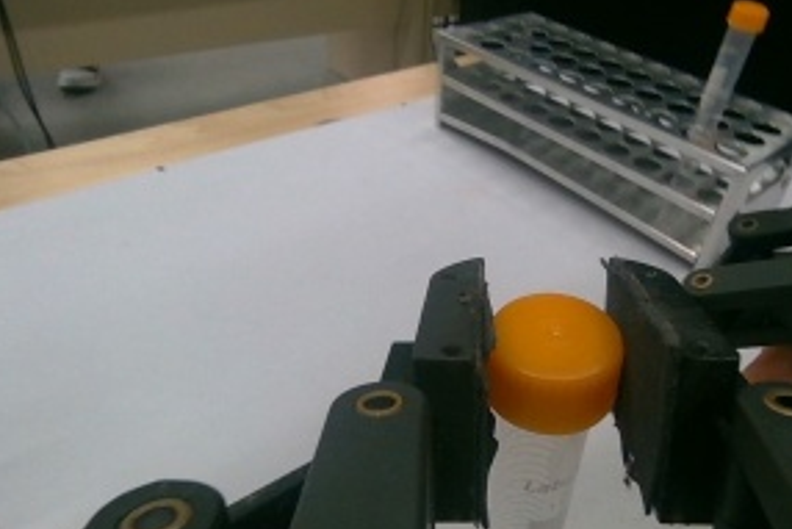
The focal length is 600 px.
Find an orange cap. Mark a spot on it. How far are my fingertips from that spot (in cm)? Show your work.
Where the fingertips would meet: at (537, 312), depth: about 11.2 cm
Orange cap: at (555, 361), depth: about 8.8 cm
Ahead = object depth - fingertip depth = 8.8 - 11.2 = -2.4 cm
Right of the fingertips: about 0.0 cm
Down from the fingertips: about 0.7 cm
Total distance = sqrt(ahead^2 + right^2 + down^2) = sqrt((-2.4)^2 + 0.0^2 + 0.7^2) = 2.5 cm
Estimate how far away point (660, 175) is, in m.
0.36
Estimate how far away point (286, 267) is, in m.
0.33
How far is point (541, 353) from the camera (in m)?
0.09
